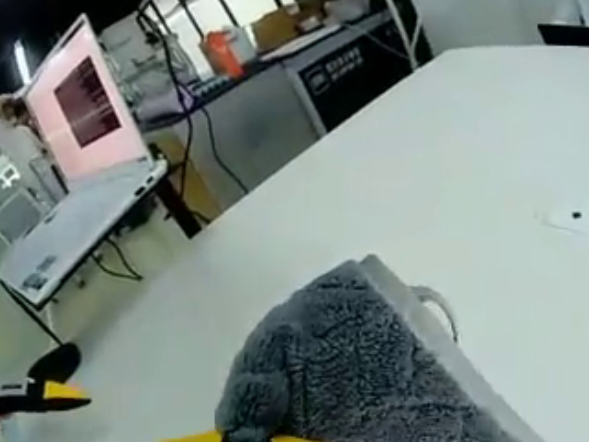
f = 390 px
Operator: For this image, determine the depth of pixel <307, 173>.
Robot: 0.62 m.
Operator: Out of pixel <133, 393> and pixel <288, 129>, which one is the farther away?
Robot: Pixel <288, 129>.
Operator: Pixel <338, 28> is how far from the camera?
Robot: 2.05 m.
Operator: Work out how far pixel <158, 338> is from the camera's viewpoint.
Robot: 0.42 m.
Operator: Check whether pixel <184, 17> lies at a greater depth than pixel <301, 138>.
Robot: Yes.
